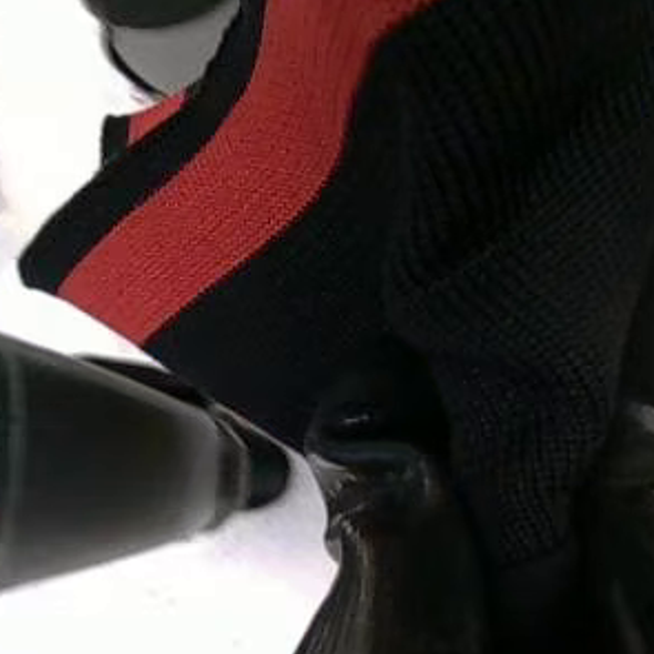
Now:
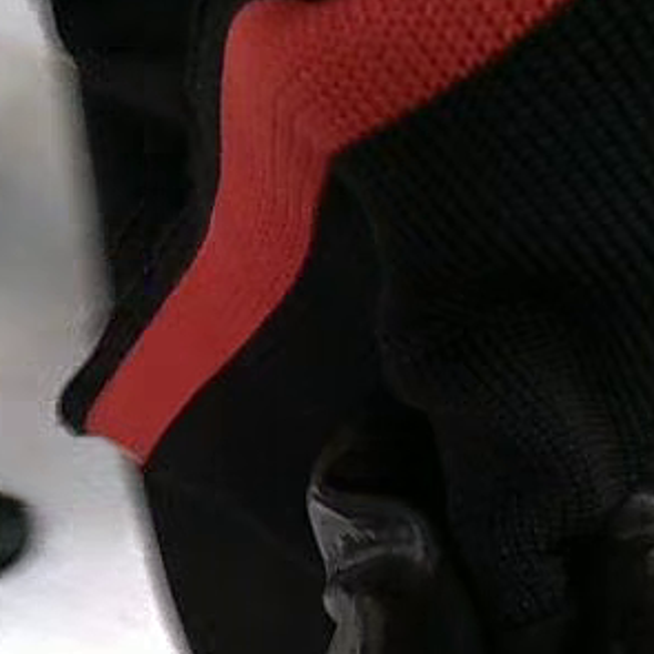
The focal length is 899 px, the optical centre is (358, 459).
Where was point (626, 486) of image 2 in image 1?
on the gripper
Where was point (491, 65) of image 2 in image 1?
on the gripper
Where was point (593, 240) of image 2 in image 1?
on the gripper
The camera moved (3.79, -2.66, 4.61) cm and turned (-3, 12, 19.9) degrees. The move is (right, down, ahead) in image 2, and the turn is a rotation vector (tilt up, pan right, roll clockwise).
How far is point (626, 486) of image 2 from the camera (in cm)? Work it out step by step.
Same point in image 1: it moves with the camera, so can't triangulate
Depth: about 7.4 cm
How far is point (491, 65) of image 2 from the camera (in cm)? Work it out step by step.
Same point in image 1: it moves with the camera, so can't triangulate
Depth: about 6.0 cm
